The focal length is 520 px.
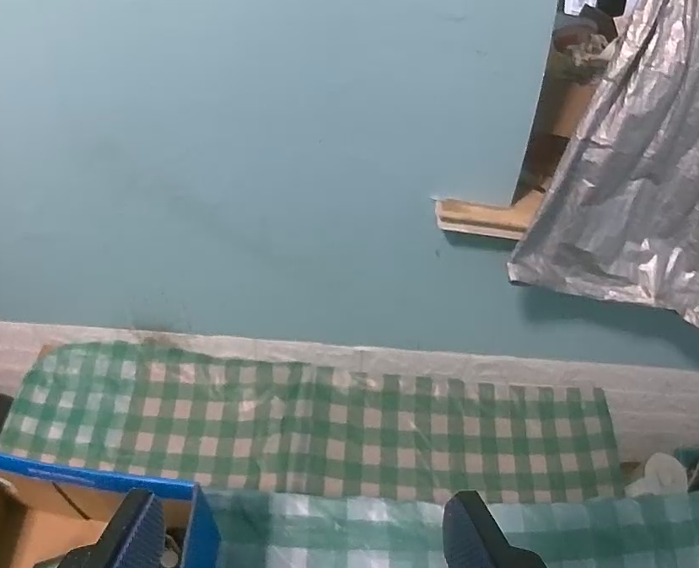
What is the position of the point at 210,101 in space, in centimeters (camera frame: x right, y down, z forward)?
(-17.0, -23.7, 61.9)

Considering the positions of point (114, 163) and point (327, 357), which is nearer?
point (114, 163)

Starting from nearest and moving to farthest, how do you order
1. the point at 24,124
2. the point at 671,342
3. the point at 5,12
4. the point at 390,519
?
the point at 390,519 → the point at 5,12 → the point at 24,124 → the point at 671,342

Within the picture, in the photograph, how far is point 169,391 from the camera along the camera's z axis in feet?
2.912

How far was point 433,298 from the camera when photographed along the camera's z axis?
83.3cm

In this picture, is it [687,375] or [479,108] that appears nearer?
[479,108]

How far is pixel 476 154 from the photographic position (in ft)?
2.141

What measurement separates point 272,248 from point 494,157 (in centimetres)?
35.0

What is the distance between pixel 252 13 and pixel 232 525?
21.23 inches

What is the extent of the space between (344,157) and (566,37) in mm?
369

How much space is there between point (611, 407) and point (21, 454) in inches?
46.52

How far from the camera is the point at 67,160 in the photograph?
0.672 metres

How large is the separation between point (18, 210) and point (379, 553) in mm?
756

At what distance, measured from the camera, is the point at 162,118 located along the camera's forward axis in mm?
634

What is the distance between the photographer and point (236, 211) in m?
0.735

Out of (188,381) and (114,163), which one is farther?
(188,381)

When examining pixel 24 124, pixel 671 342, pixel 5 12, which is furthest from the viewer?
pixel 671 342

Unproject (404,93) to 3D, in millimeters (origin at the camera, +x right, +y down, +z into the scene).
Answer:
(69, -234, 603)

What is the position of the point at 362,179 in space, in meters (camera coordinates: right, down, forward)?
(0.018, -0.142, 0.691)

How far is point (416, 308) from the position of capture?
852 mm

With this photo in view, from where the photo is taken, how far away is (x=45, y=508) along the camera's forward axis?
1.230 ft

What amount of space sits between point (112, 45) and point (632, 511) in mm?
780

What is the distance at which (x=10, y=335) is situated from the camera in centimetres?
94.5
